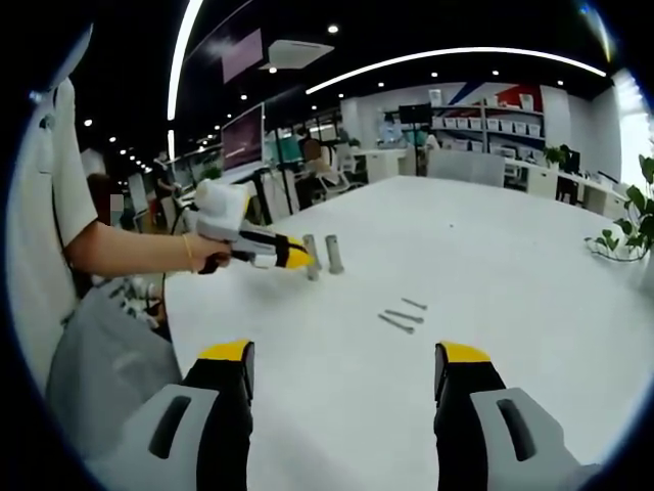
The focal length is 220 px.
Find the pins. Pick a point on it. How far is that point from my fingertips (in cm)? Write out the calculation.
Where the fingertips would meet: pixel (344, 348), depth ≈ 12.5 cm
Pins: pixel (333, 253), depth ≈ 35.3 cm
Forward = object depth - fingertip depth = 35.3 - 12.5 = 22.8 cm
Right of the fingertips ≈ -1.1 cm
Down from the fingertips ≈ -5.6 cm
Distance = √(forward² + right² + down²) = √(22.8² + (-1.1)² + (-5.6)²) = 23.5 cm
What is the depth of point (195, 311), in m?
0.313
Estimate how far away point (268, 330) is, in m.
0.266
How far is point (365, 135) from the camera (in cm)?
540.3
